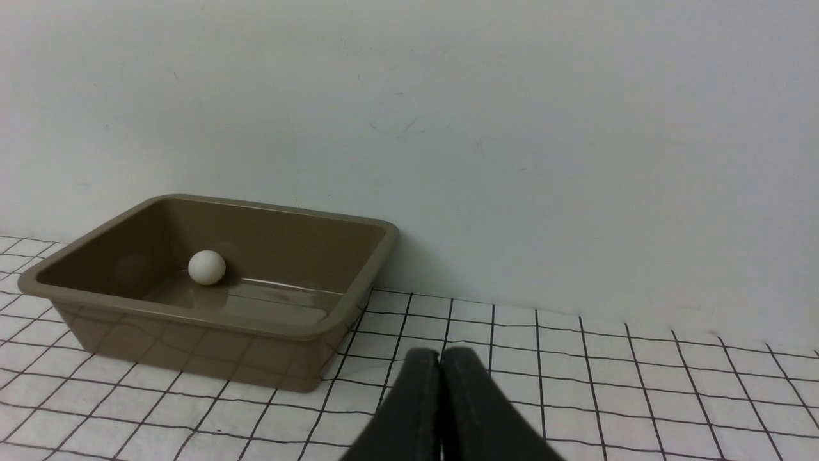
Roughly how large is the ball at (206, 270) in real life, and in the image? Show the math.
Real size ≈ 4.1 cm
Edge pixels: (206, 250), (206, 285)
Apparent size = 285 - 250 = 35 px
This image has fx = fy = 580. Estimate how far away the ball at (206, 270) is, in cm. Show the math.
Distance from the camera = focal length × real size / apparent size = 580 × 4.1 / 35 = 67.9 cm
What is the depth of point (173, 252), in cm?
71.4
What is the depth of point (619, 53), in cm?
53.0
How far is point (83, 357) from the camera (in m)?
0.573
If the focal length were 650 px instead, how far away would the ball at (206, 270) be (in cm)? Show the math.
Distance from the camera = focal length × real size / apparent size = 650 × 4.1 / 35 = 76.1 cm
